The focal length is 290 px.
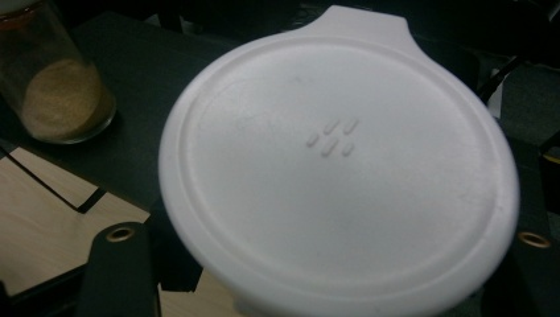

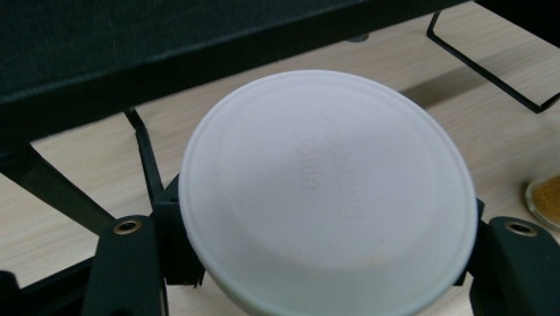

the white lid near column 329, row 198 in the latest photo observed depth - 2.8 inches
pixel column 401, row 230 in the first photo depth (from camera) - 2.4 inches
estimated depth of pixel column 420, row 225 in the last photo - 2.7 inches
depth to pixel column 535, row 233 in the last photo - 2.6 inches
